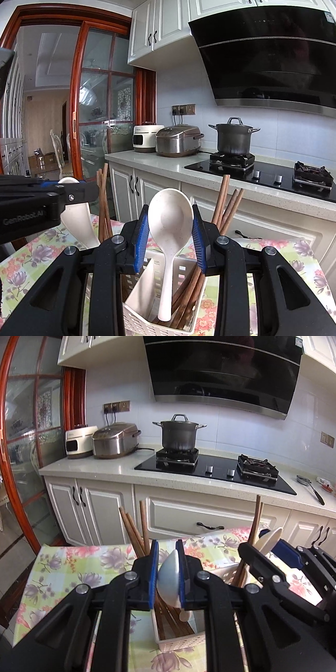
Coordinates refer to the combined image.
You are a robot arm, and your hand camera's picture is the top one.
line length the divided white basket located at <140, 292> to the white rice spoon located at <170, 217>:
11.2 centimeters
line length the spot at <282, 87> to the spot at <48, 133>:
596.5 centimeters
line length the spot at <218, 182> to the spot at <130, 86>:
140.4 centimeters
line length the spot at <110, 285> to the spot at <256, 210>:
59.8 centimeters
